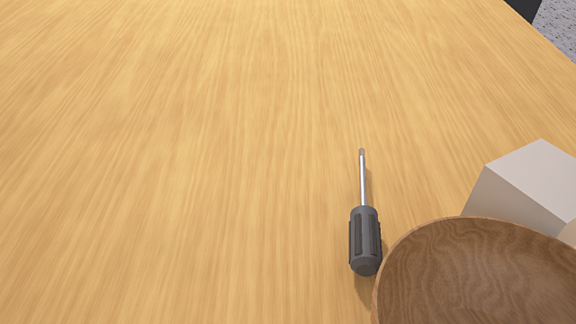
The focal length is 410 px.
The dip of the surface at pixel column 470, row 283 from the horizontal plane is 38°.
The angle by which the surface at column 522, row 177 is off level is 0°.
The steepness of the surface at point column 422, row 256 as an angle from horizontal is 60°.
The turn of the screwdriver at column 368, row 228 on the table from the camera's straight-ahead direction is 4°.
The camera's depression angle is 41°.
